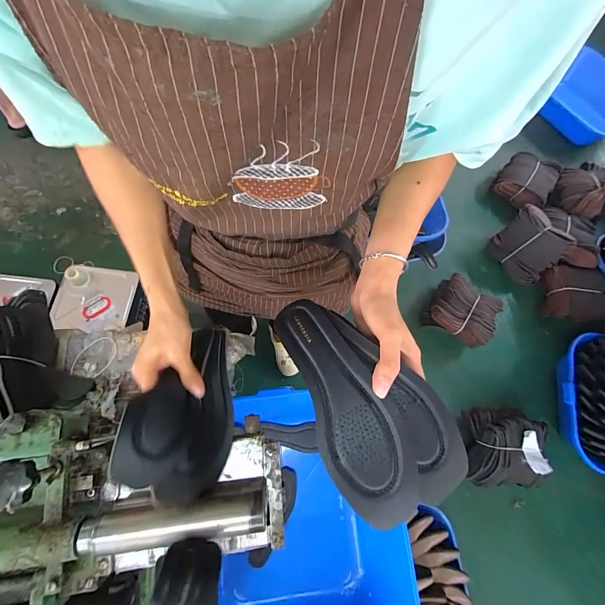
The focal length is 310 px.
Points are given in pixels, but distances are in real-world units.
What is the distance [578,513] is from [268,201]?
5.380 feet

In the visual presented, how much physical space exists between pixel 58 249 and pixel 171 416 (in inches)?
59.27

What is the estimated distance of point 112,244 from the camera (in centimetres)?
144.4

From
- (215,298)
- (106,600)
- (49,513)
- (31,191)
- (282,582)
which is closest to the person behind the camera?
(49,513)

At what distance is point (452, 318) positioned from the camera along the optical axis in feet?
4.20

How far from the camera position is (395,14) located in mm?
149

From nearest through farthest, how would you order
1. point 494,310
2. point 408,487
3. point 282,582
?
point 408,487, point 282,582, point 494,310

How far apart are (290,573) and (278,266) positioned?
83.4 centimetres

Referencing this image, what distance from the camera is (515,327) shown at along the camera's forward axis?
138.9cm

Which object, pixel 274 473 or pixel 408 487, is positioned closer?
pixel 408 487

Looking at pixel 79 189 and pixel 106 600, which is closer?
pixel 106 600

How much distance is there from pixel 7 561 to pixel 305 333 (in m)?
0.35

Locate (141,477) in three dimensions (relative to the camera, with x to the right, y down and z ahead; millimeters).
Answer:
(-143, 155, 271)

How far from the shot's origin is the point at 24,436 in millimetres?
347

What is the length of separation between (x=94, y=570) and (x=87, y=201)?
161.8cm

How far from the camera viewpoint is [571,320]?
1.33 m

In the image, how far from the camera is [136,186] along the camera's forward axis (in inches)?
13.25

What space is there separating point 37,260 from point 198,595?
5.332 ft

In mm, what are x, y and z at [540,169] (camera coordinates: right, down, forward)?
(1212, -675, 1558)

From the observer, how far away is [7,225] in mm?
1421

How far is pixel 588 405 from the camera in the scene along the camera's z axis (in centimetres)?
110.5

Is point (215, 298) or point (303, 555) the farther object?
point (303, 555)

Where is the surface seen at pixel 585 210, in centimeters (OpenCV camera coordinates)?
(138.6, -45.0, 150.0)
